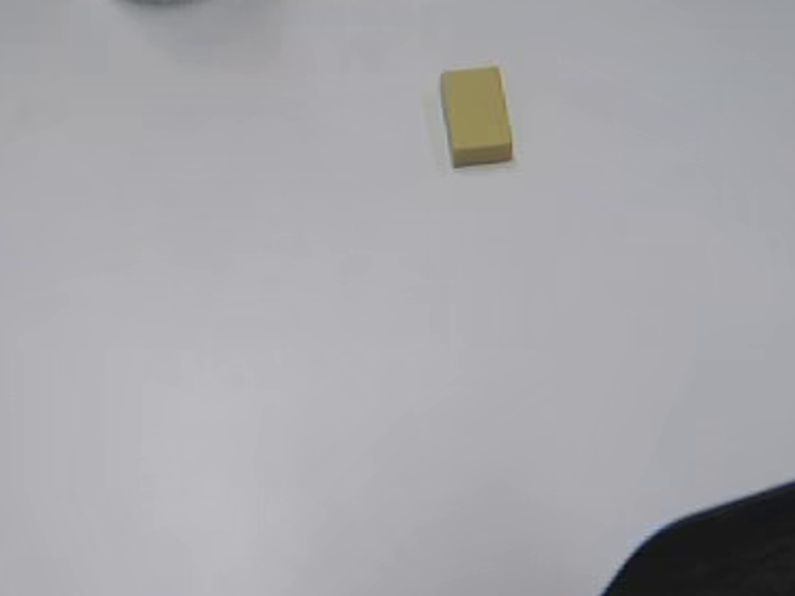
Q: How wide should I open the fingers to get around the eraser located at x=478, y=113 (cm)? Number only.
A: 2.2
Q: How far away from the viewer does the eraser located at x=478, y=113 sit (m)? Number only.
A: 0.371
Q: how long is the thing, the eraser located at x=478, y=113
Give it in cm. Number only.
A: 3.5
